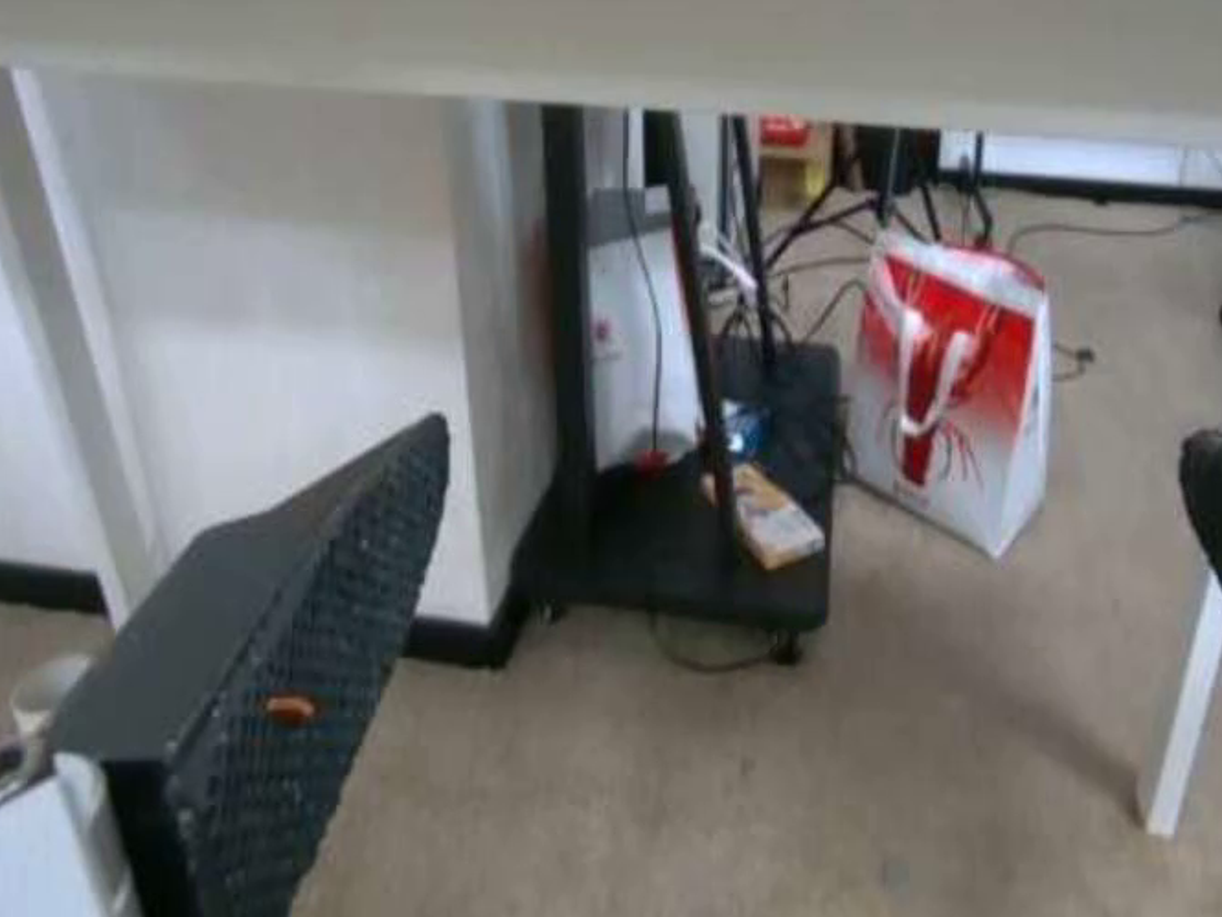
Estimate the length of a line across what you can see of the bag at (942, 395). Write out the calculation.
Actual size: about 31.5 cm
Edges: (852, 383), (1048, 409)
Size in pixels = sqrt((1048 - 852)^2 + (409 - 383)^2) = 198 px
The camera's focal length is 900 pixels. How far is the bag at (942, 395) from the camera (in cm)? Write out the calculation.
Distance = focal length * actual size / size in pixels = 900 * 31.5 / 198 = 143.2 cm
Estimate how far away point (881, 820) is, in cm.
99.1
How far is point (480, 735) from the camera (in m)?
1.069
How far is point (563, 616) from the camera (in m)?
1.232
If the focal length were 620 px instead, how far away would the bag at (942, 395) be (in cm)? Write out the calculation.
Distance = focal length * actual size / size in pixels = 620 * 31.5 / 198 = 98.6 cm
